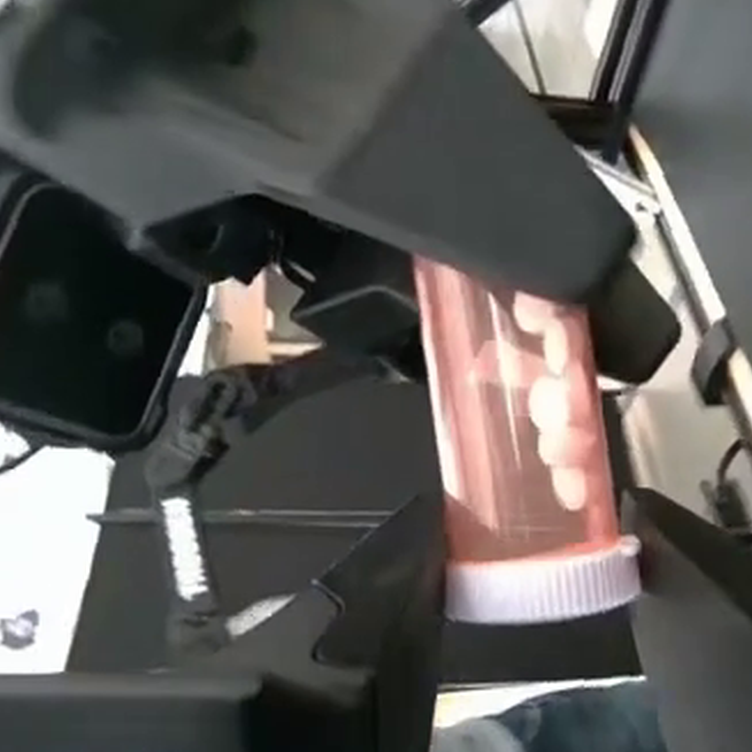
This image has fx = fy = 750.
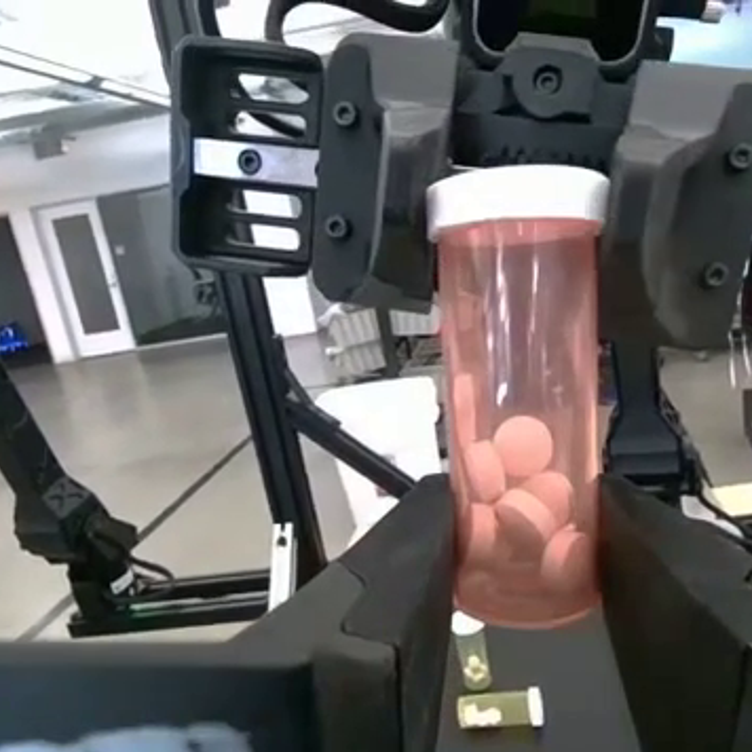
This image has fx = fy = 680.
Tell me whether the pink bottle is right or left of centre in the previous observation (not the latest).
right
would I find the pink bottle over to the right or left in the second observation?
right
